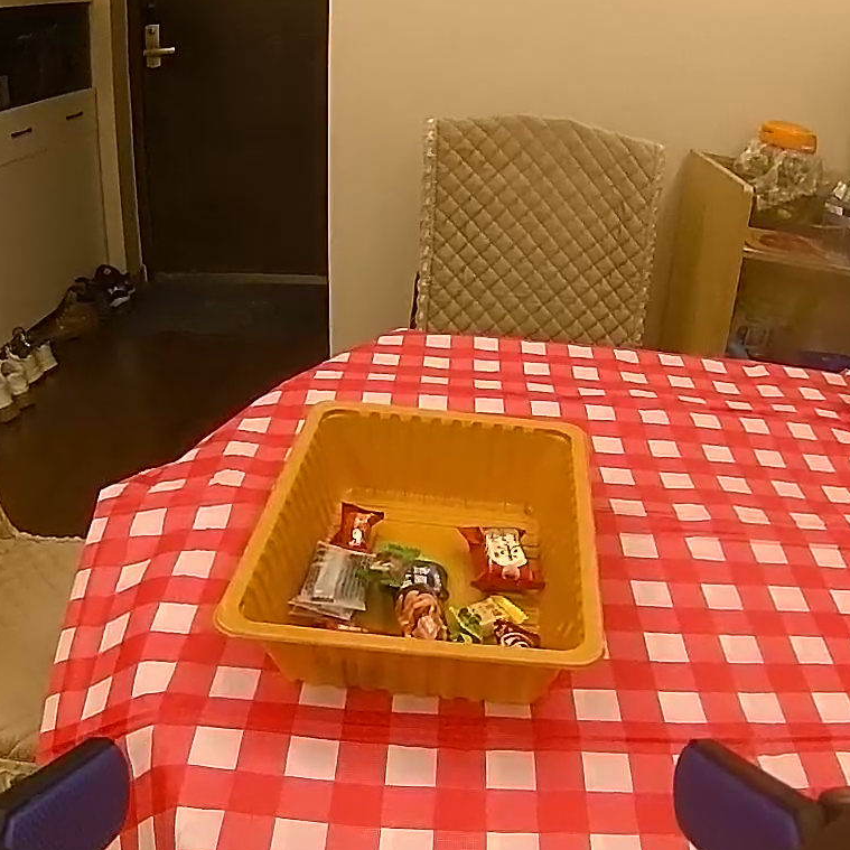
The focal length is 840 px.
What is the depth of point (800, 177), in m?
1.342
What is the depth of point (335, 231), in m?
1.708
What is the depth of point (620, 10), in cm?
137.4
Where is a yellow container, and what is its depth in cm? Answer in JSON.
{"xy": [439, 474], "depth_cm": 67.4}
